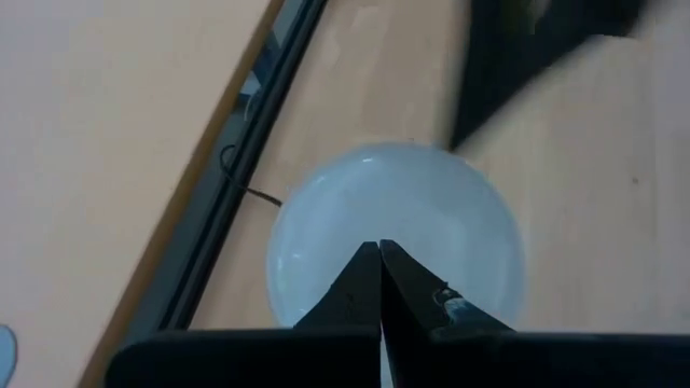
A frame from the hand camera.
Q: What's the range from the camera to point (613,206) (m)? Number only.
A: 0.269
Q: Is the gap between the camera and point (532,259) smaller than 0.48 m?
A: yep
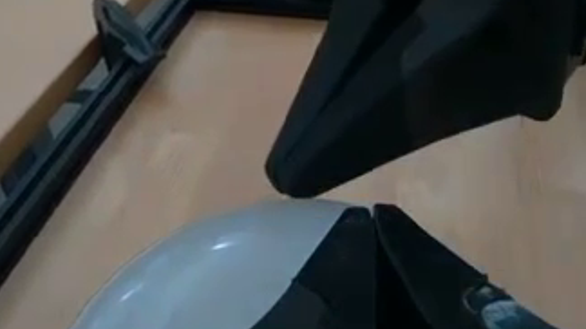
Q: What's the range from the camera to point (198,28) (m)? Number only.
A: 0.518
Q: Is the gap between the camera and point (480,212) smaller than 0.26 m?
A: nope
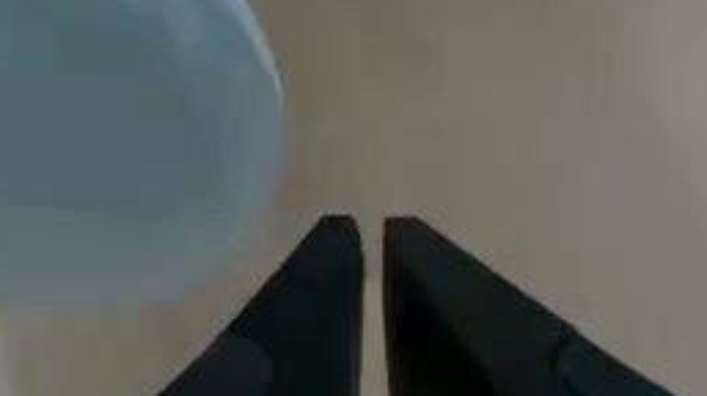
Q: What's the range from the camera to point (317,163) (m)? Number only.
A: 0.280
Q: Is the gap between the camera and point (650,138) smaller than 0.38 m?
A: yep
